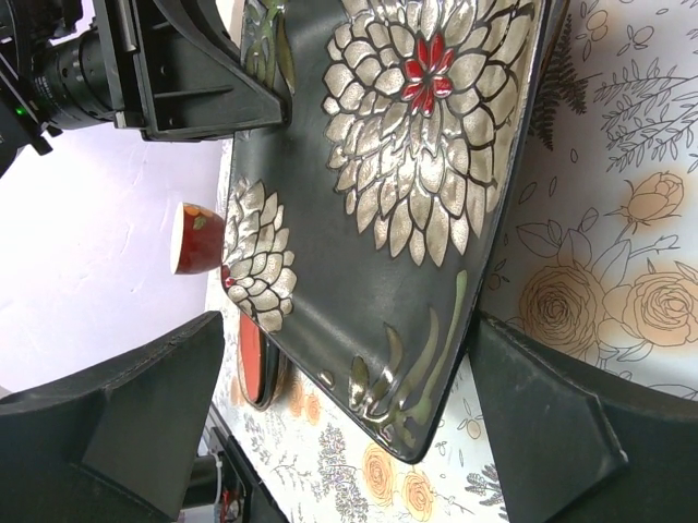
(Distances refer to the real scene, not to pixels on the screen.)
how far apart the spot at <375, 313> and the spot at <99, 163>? 741 millimetres
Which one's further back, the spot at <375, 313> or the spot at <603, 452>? the spot at <375, 313>
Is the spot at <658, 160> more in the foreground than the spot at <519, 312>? yes
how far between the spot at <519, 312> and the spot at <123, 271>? 756 millimetres
